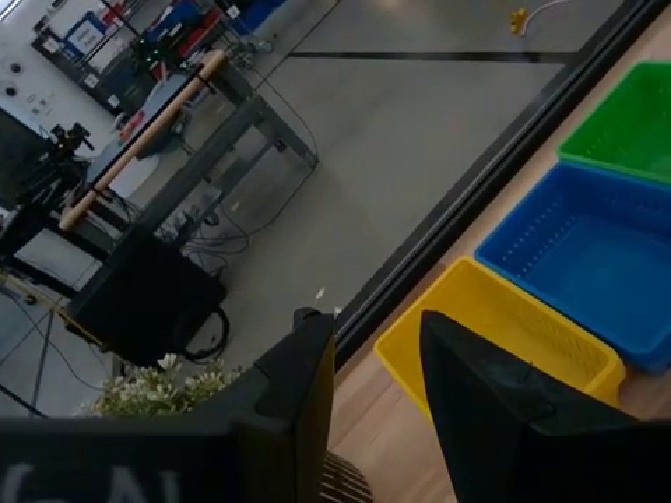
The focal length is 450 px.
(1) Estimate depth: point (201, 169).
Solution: ~285.6 centimeters
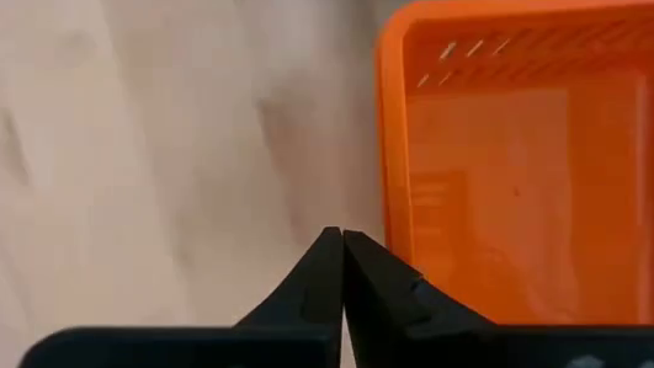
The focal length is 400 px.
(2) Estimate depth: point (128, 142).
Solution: ~14.3 centimeters
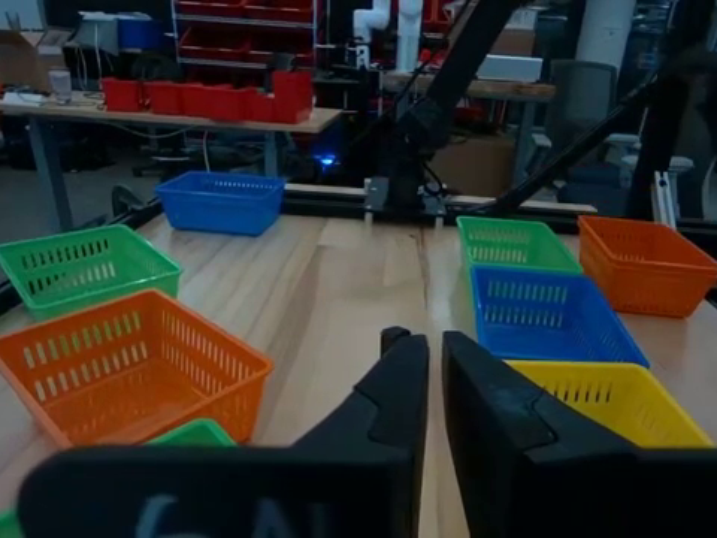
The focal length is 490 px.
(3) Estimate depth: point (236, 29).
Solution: ~360.7 centimeters
